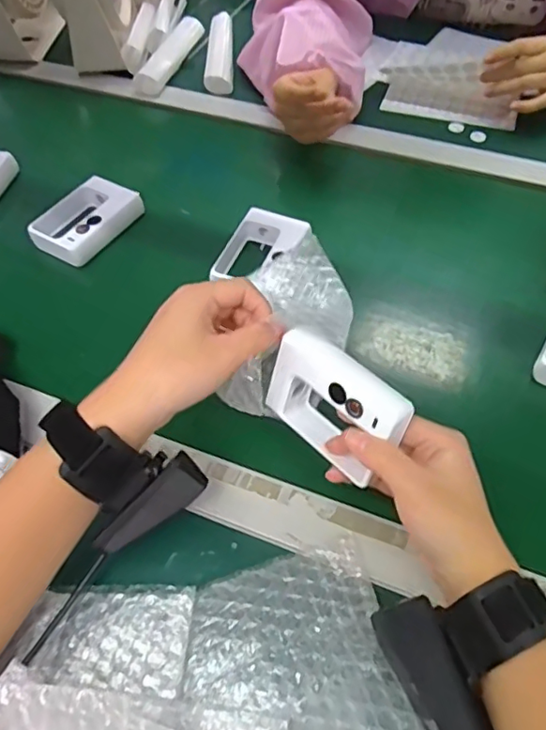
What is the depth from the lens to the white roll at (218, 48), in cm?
77.2
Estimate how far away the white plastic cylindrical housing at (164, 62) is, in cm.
77.8
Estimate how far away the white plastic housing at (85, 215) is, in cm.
57.2
